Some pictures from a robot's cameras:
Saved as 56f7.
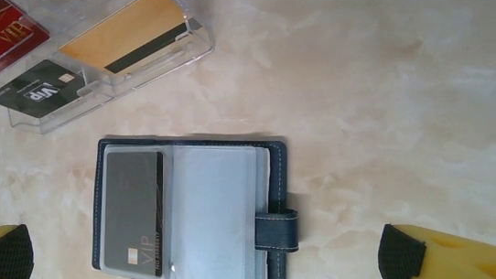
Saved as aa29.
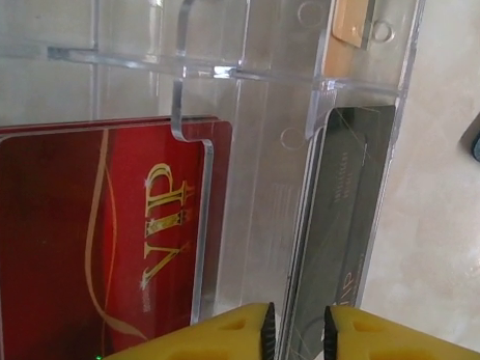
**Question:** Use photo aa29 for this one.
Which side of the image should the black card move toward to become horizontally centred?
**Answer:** left

